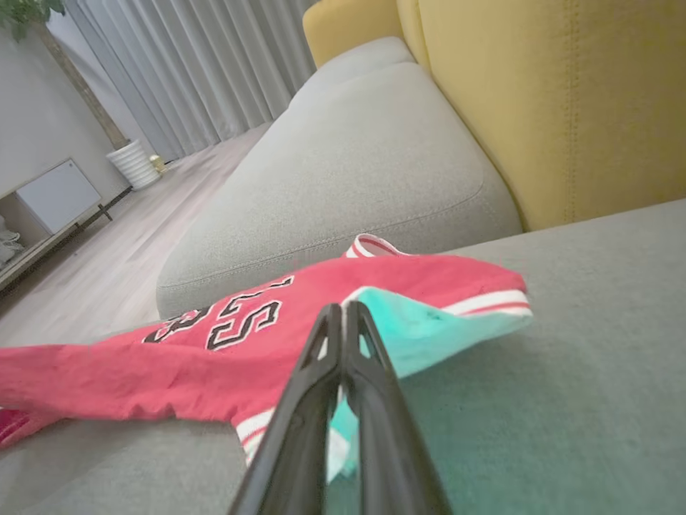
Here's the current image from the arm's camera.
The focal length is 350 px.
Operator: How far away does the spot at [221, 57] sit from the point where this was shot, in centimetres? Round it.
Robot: 333 cm
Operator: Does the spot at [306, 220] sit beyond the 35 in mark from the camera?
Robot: no
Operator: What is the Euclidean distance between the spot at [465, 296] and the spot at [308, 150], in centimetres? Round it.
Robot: 60 cm
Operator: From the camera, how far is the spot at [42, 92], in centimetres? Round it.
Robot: 275 cm
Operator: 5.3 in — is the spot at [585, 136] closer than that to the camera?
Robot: no
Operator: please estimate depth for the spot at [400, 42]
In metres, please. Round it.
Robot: 1.89 m
